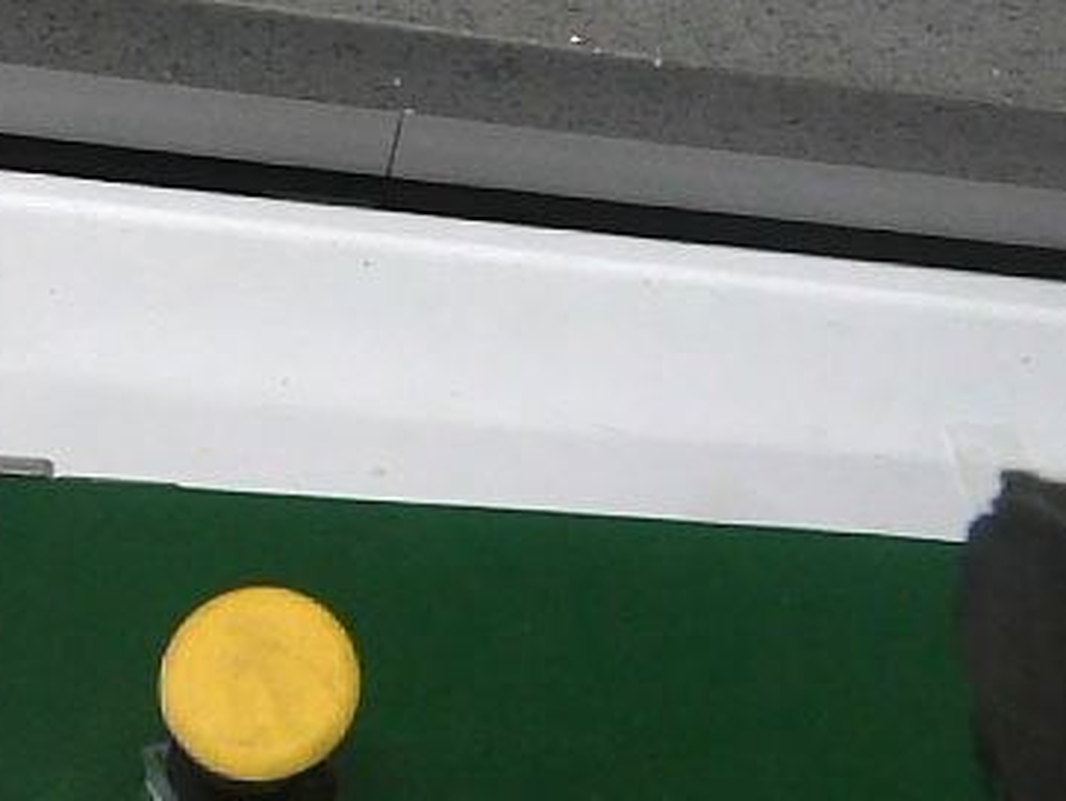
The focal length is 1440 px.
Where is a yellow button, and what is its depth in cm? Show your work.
Pixel: (260, 681)
Endpoints: (160, 684), (357, 684)
Size in pixels = 357 - 160 = 197 px
Physical size ~ 3.6 cm
Depth = focal length * physical size / size in pixels = 1440 * 3.6 / 197 = 26.3 cm
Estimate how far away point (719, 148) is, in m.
0.524
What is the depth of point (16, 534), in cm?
36.3
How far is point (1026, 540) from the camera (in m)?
0.093
